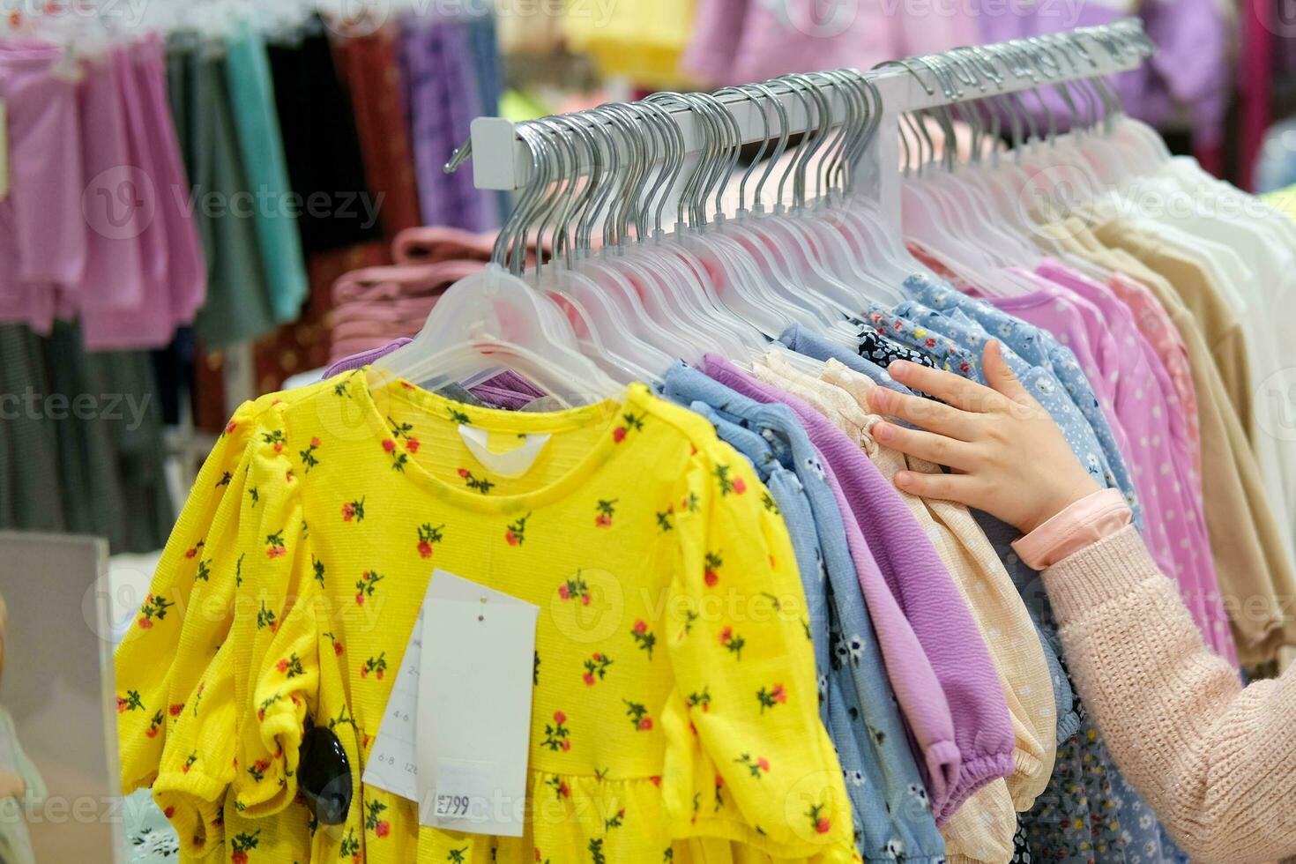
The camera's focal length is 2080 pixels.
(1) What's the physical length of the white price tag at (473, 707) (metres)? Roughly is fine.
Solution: 0.10m
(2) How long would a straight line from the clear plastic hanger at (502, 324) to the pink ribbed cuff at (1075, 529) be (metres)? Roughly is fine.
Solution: 0.27m
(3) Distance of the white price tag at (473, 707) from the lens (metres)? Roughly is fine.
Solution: 0.87m
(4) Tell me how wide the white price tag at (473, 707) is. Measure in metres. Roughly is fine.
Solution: 0.05m
